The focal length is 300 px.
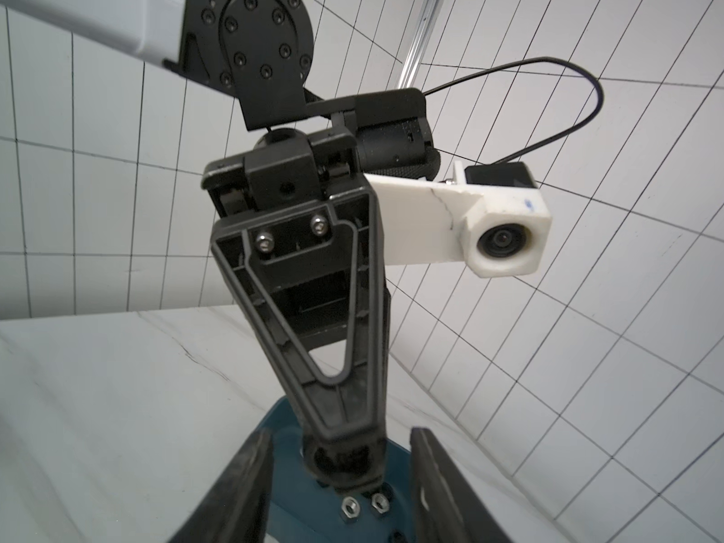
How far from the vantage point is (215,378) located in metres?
0.512

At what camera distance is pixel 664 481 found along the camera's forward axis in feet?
1.488

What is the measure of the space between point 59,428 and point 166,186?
1.269 feet

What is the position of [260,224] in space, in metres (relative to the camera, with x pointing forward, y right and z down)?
(0.125, -0.043, -0.018)

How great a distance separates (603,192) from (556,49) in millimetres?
248

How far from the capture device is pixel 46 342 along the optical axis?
445 mm

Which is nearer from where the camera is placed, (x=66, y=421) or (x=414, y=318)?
(x=66, y=421)

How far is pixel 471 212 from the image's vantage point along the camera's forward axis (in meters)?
0.164

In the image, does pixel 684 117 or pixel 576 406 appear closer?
pixel 684 117

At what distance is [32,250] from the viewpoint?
0.463 metres

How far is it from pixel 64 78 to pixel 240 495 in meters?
0.611

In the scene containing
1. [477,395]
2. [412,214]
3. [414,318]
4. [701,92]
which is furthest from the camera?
[414,318]

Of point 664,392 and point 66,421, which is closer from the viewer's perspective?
point 66,421

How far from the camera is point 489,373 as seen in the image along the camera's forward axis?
62.7cm

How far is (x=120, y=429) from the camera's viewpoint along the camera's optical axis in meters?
0.382

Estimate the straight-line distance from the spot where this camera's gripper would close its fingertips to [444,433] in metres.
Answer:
0.597

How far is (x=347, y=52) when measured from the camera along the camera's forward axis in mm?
663

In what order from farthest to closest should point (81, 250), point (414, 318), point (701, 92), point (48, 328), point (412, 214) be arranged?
point (414, 318)
point (81, 250)
point (48, 328)
point (701, 92)
point (412, 214)

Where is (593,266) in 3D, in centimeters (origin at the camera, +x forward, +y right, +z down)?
(51.0, 36.5, -0.7)

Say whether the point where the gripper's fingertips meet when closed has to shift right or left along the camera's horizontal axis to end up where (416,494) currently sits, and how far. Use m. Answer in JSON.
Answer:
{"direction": "right", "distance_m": 0.022}

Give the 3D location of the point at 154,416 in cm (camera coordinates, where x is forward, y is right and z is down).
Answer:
(41.4, -29.8, 19.4)

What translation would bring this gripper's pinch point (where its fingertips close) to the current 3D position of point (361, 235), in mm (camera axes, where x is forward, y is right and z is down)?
(34, 6, -65)

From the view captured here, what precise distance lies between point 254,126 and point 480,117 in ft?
1.955

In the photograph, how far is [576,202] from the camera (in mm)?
524

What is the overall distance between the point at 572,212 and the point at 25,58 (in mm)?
833

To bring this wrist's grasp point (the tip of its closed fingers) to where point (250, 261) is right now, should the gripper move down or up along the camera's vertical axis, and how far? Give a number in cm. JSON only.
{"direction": "up", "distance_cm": 5.5}

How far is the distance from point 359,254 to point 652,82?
0.587 meters
